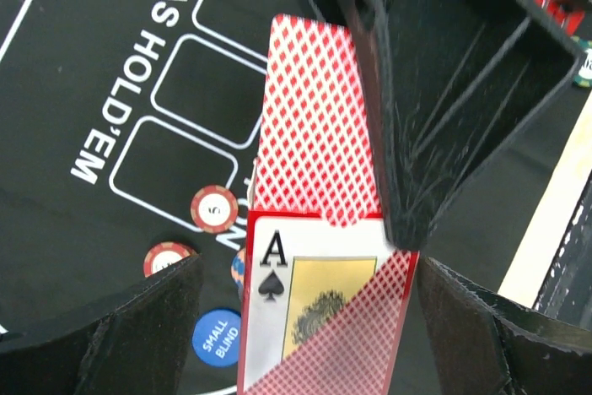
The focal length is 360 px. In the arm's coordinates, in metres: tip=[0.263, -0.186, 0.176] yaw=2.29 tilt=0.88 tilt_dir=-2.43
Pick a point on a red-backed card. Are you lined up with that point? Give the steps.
Red-backed card: pixel (327, 278)
Going straight down, the gripper lands at: (309, 265)
Error right in the picture ≈ 0.007 m
Error up in the picture ≈ -0.002 m
Picture right, in the arm's axes = (cos(yaw), sin(yaw)) = (cos(2.29), sin(2.29)) = (-0.659, 0.752)
Picture up, in the arm's axes = (-sin(yaw), cos(yaw)) = (-0.752, -0.659)
Move = error right × picture right + error up × picture up = 0.007 × (-0.659, 0.752) + (-0.002) × (-0.752, -0.659) = (-0.003, 0.007) m
Goal = tip + move = (0.263, -0.186) + (-0.003, 0.007) = (0.260, -0.179) m
Length of the move = √((-0.003)² + 0.007²) = 0.008 m
Lined up (within 0.02 m)? 0.008 < 0.02, so yes
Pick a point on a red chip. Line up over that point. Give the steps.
Red chip: pixel (212, 207)
Going straight down, the gripper lands at: (309, 265)
Error right in the picture ≈ -0.086 m
Error up in the picture ≈ 0.029 m
Picture right, in the arm's axes = (cos(yaw), sin(yaw)) = (cos(2.29), sin(2.29)) = (-0.659, 0.752)
Picture up, in the arm's axes = (-sin(yaw), cos(yaw)) = (-0.752, -0.659)
Move = error right × picture right + error up × picture up = -0.086 × (-0.659, 0.752) + 0.029 × (-0.752, -0.659) = (0.035, -0.084) m
Goal = tip + move = (0.263, -0.186) + (0.035, -0.084) = (0.298, -0.270) m
Length of the move = √(0.035² + (-0.084)²) = 0.091 m
Lined up to begin with (within 0.02 m)? 0.091 ≥ 0.02, so no
